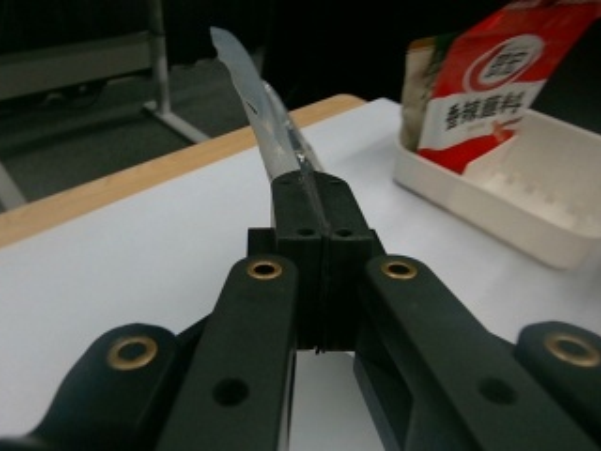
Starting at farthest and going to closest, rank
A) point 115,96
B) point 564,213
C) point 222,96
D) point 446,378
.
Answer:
point 222,96
point 115,96
point 564,213
point 446,378

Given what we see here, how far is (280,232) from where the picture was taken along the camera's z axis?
9.1 centimetres

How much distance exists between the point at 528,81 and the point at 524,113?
1.78 inches

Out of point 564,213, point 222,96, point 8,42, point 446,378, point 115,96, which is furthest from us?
point 222,96

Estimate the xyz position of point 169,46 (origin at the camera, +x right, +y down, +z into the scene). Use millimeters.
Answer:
(-761, -1046, 2331)

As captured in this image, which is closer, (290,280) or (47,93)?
(290,280)

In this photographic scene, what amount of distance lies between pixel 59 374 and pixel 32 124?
1.907 meters

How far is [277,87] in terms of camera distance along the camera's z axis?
1563mm

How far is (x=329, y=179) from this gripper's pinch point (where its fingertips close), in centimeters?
2.6

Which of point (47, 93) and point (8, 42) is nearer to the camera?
point (8, 42)

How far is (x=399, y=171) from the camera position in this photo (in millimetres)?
491

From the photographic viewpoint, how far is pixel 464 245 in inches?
17.05

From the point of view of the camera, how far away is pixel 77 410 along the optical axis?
4.8cm

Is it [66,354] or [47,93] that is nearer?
[66,354]

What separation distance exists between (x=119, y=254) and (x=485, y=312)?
328 mm

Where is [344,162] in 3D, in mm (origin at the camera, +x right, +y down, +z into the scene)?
(57, -82, 533)

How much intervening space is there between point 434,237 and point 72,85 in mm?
2072

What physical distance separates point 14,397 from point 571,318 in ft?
1.455

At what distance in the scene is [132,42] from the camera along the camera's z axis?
1679 mm

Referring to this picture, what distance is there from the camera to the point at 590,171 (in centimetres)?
46.6

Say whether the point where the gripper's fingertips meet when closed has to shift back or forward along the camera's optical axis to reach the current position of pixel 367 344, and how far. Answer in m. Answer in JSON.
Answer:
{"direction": "back", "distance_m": 0.022}

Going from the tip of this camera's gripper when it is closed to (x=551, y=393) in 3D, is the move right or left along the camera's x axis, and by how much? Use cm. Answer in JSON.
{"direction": "right", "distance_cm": 3.5}

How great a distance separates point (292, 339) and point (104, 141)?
6.295ft

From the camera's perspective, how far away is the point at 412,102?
17.12 inches

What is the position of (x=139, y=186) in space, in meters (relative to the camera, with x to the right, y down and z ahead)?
(-0.185, -0.044, 0.460)

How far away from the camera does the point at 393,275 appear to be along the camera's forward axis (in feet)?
0.256

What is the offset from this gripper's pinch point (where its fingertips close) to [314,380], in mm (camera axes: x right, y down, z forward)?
(10, 110, 170)
